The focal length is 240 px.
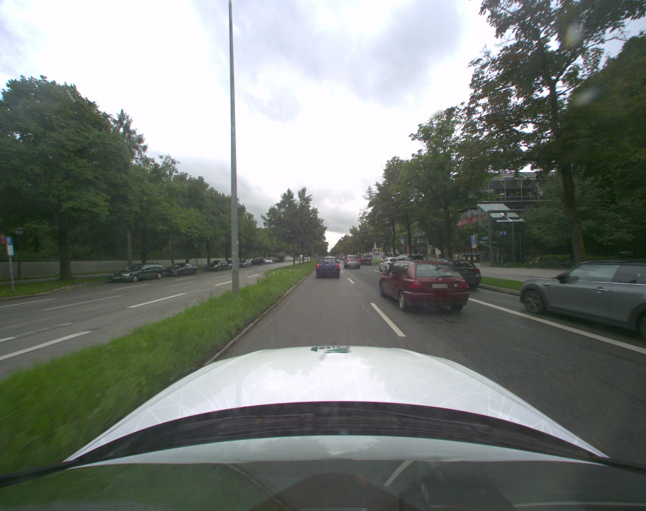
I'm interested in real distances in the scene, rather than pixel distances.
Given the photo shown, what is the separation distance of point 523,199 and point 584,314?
6703cm

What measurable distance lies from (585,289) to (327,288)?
8.48 metres

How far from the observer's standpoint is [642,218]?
1680 centimetres

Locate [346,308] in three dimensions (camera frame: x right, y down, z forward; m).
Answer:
(0.55, 1.57, 7.02)

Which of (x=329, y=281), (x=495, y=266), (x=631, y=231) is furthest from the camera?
(x=495, y=266)

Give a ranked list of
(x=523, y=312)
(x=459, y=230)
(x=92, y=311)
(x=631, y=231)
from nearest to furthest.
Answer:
(x=523, y=312) → (x=92, y=311) → (x=631, y=231) → (x=459, y=230)

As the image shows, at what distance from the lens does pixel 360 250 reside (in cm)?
6413

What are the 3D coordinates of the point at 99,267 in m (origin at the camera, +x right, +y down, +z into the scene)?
(-30.53, 1.76, 32.35)

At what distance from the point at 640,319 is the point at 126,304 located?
13482 mm

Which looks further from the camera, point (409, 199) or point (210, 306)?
point (409, 199)

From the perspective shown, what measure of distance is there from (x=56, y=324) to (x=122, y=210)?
16.5 metres

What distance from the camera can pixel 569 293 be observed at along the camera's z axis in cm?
539

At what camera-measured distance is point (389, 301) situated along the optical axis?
7867 millimetres

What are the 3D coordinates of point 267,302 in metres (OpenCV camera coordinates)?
(-1.69, 1.33, 6.76)

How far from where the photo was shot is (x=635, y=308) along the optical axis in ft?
13.8

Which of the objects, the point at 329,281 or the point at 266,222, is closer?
the point at 329,281

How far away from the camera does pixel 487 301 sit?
825 cm

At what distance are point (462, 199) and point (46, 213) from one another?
1238 inches

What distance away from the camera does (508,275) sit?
1558 centimetres

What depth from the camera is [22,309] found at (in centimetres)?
855

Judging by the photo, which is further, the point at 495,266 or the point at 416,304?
the point at 495,266

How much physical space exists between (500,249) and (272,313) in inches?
987

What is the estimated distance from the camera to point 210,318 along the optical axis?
429cm
